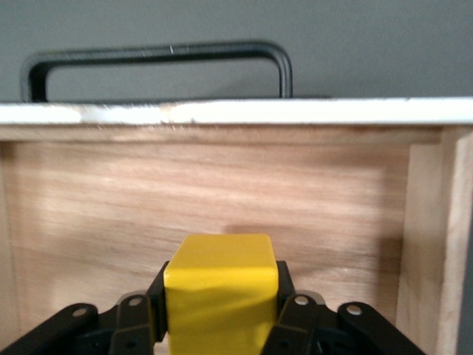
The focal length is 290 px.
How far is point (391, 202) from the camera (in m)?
0.176
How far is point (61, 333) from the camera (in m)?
0.096
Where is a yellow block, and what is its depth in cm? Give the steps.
Position in the image: (220, 277)
Opposite edges: (165, 294), (276, 294)
Apparent size = 276 − 165 = 111 px
Physical size ≈ 4.7 cm
Depth = focal length × physical size ÷ apparent size = 290 × 4.7 ÷ 111 = 12.3 cm
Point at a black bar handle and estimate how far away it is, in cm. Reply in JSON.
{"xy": [38, 66], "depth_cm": 16.8}
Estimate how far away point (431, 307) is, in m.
0.149
